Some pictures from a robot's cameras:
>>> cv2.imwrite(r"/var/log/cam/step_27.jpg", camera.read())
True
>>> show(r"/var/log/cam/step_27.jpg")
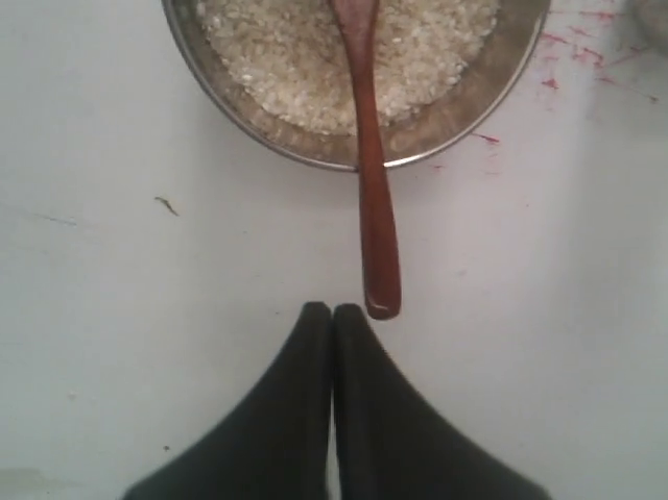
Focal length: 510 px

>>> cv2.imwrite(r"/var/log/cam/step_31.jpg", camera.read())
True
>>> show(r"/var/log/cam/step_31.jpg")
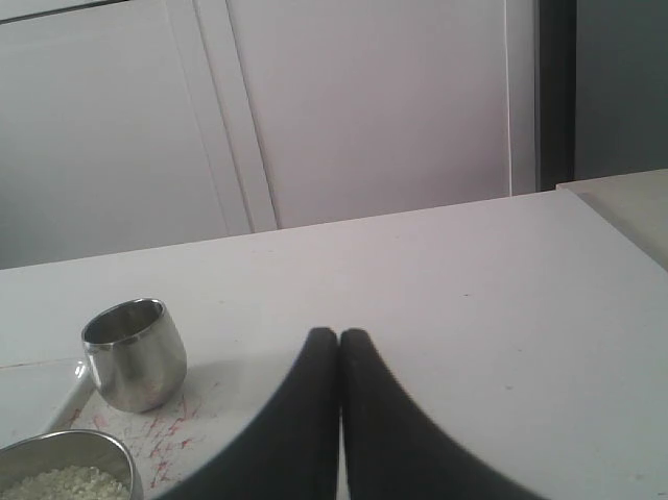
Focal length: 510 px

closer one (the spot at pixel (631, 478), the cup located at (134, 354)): The spot at pixel (631, 478)
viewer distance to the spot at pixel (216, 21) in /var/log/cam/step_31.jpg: 40.3in
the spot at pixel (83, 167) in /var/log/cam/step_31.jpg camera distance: 45.4in
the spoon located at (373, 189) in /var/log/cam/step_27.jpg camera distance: 8.0in
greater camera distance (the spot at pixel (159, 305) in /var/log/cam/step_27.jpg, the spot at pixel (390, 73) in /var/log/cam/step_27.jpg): The spot at pixel (159, 305) in /var/log/cam/step_27.jpg
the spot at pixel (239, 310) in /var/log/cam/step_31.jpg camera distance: 23.1in
